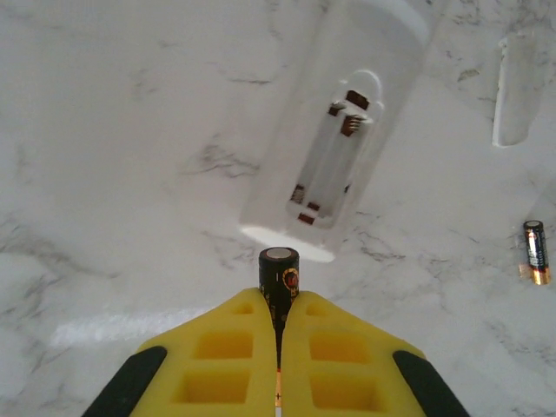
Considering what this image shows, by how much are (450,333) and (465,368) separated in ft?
0.109

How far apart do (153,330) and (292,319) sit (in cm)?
10.8

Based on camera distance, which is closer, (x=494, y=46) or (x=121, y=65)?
(x=121, y=65)

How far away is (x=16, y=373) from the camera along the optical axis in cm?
14.4

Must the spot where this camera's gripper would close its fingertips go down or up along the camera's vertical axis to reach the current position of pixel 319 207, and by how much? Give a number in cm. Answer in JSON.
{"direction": "up", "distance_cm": 3.0}

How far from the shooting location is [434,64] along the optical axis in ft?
0.581

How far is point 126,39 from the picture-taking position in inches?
5.28

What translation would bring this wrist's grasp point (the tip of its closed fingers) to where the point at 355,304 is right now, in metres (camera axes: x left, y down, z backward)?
(-0.043, 0.025, -0.094)

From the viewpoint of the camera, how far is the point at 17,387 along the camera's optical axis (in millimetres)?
145

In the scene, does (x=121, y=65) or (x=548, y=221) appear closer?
(x=121, y=65)

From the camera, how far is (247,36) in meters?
0.147

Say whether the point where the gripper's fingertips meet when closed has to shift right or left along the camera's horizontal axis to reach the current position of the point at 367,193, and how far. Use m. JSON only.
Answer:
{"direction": "right", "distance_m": 0.046}

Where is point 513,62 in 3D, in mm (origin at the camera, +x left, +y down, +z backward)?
(-127, -77, -181)

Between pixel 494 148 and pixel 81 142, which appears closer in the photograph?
pixel 81 142

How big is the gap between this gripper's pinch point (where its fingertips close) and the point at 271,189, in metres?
0.059

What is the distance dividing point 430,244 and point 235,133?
129 millimetres

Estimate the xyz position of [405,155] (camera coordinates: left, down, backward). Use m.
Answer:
(-0.069, -0.028, -0.181)

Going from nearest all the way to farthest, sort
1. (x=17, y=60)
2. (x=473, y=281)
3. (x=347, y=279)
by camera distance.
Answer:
(x=17, y=60)
(x=347, y=279)
(x=473, y=281)

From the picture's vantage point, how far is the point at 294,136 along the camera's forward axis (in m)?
0.145

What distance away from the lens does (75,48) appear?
129 millimetres

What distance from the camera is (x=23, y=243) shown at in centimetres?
13.6

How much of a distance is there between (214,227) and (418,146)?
11.6 centimetres

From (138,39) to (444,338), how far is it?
0.768 feet

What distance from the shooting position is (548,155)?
21.2cm

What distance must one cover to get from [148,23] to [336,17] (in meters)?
0.076

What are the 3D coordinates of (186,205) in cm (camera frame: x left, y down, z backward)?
(4.0, -0.1, -15.2)

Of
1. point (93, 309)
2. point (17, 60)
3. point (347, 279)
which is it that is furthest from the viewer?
point (347, 279)
